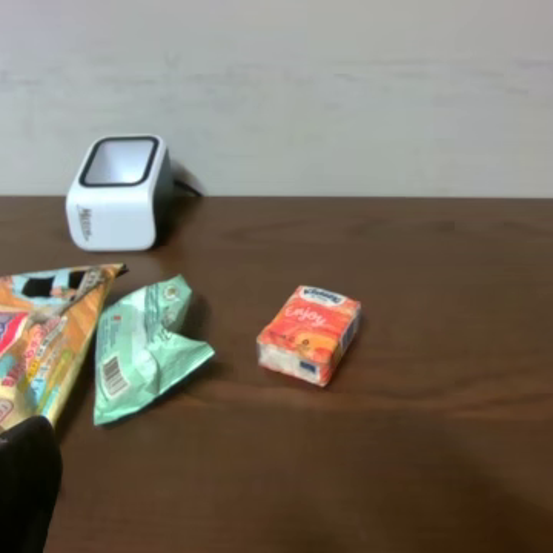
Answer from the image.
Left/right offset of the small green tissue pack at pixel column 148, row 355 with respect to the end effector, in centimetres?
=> Looks like 9.7 centimetres to the left.
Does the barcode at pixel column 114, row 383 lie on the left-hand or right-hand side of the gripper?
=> Hmm, left.
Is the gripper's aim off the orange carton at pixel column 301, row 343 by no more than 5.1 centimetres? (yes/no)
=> no
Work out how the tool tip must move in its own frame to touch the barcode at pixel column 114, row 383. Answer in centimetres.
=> In the end effector's own frame, reaching the barcode at pixel column 114, row 383 takes a move of 11.8 centimetres to the left, 11.9 centimetres down and 18.1 centimetres forward.
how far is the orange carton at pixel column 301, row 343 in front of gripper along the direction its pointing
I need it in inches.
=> 8.2 inches or so.
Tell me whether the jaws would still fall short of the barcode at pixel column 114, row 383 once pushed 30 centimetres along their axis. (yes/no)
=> no
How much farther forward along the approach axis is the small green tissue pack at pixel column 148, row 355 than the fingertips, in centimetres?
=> About 18.8 centimetres.
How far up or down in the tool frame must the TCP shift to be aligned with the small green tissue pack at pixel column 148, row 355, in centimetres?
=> You'd move 10.4 centimetres down.
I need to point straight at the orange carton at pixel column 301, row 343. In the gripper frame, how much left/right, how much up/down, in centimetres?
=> Go 0.2 centimetres to the left and 10.7 centimetres down.
